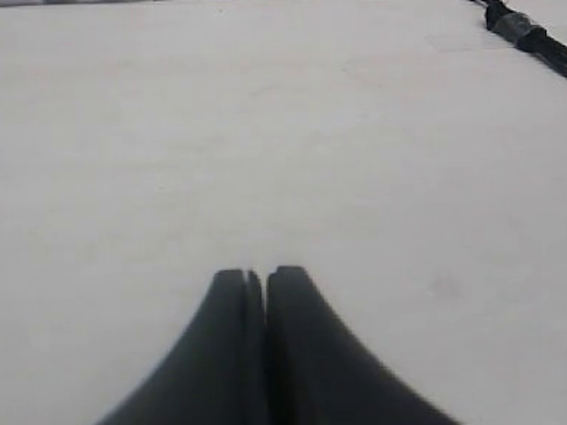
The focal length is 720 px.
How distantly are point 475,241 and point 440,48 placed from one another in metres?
0.243

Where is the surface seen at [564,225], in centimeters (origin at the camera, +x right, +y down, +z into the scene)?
(16.2, 0.7, 42.5)

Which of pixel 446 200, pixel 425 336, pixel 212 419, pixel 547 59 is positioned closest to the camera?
pixel 212 419

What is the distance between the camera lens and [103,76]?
0.530 meters

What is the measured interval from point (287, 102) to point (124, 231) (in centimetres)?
17.3

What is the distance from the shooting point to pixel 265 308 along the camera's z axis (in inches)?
4.12

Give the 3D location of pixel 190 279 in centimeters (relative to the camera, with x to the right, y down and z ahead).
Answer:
(-4.8, 3.5, 37.2)

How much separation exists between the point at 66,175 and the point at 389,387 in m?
0.384

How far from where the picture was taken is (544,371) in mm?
343

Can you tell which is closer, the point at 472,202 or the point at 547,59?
the point at 472,202

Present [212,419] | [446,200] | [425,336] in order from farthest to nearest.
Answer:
[446,200], [425,336], [212,419]

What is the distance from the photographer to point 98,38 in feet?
1.896

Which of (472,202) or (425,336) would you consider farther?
(472,202)

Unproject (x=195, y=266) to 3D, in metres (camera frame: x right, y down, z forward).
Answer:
(-0.047, 0.028, 0.380)

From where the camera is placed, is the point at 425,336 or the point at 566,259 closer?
the point at 425,336

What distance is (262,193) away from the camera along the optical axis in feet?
1.416

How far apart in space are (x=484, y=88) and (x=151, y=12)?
0.292m

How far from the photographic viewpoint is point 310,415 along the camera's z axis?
74 millimetres

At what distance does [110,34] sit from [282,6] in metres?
0.162

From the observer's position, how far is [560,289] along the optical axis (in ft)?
1.263

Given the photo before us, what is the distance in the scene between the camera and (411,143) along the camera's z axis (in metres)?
0.482

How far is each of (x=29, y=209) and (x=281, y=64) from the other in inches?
9.37

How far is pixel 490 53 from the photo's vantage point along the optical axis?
1.953 ft
